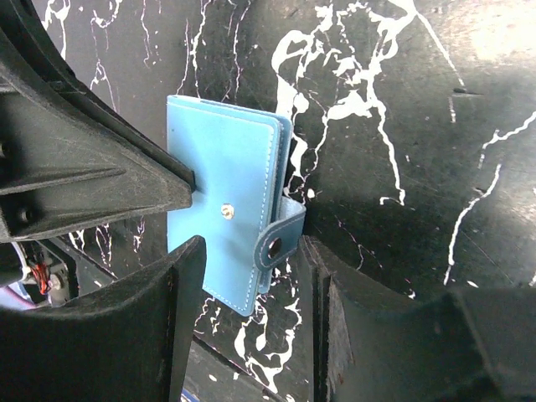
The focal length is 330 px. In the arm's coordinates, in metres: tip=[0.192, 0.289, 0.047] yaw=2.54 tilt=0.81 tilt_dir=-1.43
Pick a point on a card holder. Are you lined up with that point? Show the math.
Card holder: pixel (235, 146)
Where the gripper would land, going straight down: (261, 235)
Error right in the image ≈ -0.016 m
Error up in the image ≈ 0.040 m
Image right, in the arm's axes = (cos(yaw), sin(yaw)) = (cos(2.54), sin(2.54)) = (-0.824, 0.566)
Image up, in the arm's axes = (-sin(yaw), cos(yaw)) = (-0.566, -0.824)
Move = error right * image right + error up * image up = -0.016 * (-0.824, 0.566) + 0.040 * (-0.566, -0.824) = (-0.009, -0.042) m
Target = tip + move = (0.192, 0.289) + (-0.009, -0.042) = (0.183, 0.247) m
Length of the move = sqrt((-0.009)^2 + (-0.042)^2) = 0.043 m
Lined up (within 0.02 m)? 0.043 >= 0.02, so no
